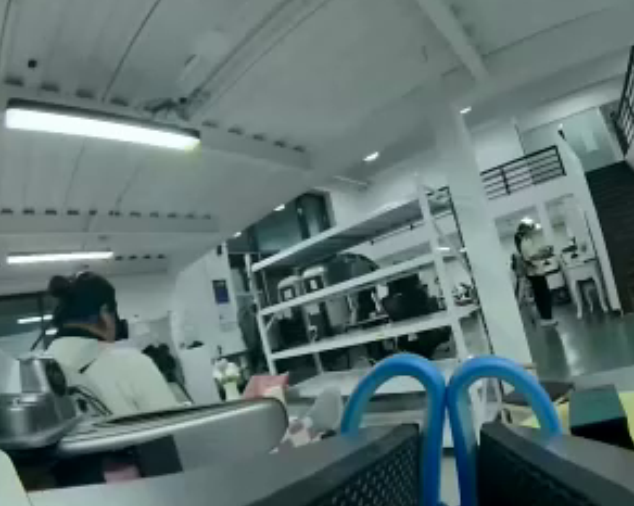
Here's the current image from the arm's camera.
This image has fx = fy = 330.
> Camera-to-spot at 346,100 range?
~2.51 m.
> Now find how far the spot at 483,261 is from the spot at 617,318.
~2.05 m.
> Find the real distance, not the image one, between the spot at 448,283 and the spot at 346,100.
~1.65 m.
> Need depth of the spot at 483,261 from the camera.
~2.10 m.
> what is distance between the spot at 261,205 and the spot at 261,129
~1.25 m.
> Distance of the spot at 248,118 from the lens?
~2.56 m.
